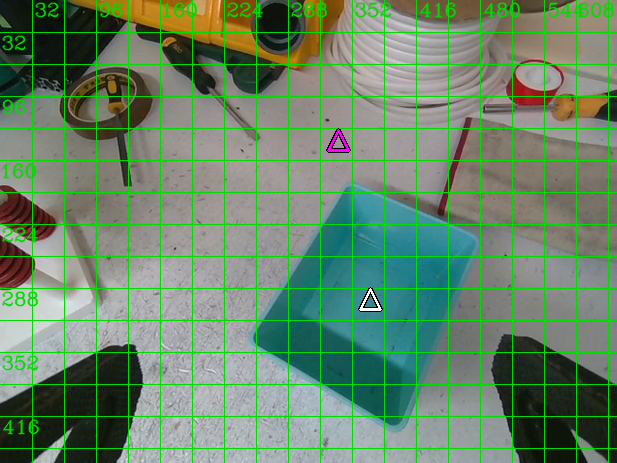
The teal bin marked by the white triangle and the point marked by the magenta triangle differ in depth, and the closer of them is the teal bin marked by the white triangle.
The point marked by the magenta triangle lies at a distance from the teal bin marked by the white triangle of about 179 millimetres.
